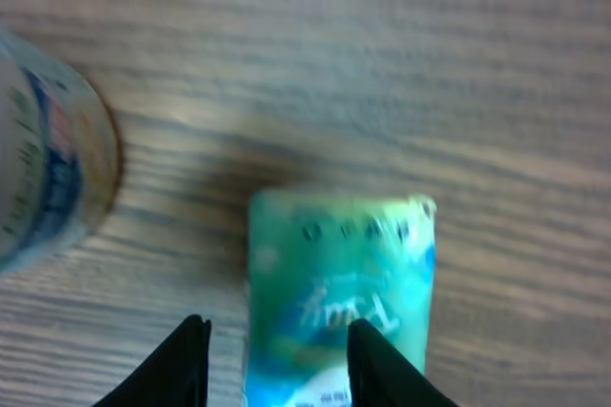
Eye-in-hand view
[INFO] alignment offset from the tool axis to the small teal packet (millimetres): 14 right, then 21 up
